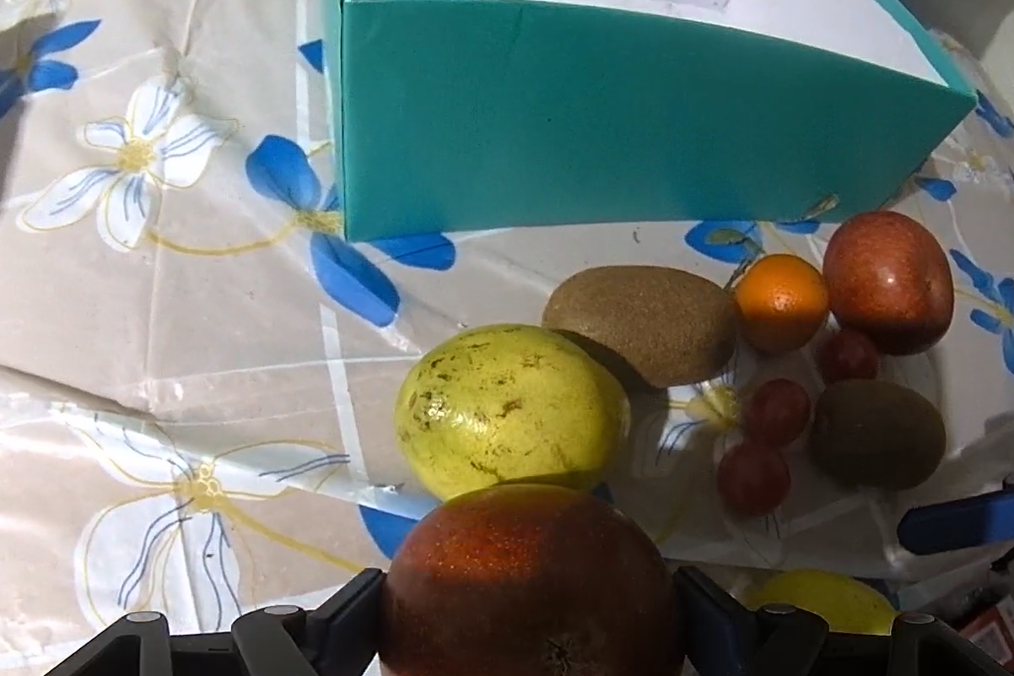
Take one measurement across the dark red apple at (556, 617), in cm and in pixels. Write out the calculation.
Real size ≈ 6.1 cm
Edges: (381, 617), (682, 617)
Size in pixels = 682 - 381 = 301 px
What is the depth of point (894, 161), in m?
0.255
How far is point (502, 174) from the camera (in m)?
0.220
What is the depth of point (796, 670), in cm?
8.2
